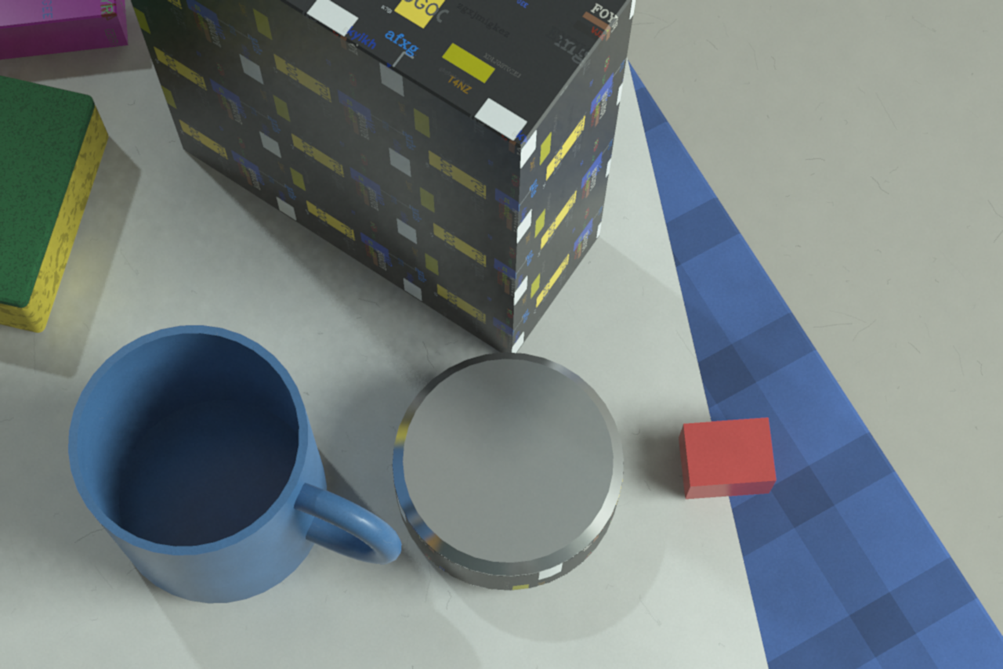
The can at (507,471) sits 70 cm from the camera.
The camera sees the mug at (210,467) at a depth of 73 cm.
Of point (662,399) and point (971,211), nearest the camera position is point (662,399).
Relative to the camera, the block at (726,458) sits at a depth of 72 cm.
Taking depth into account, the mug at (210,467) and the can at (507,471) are 12 cm apart.
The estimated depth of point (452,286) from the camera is 72 cm.
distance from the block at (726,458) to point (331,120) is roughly 20 cm
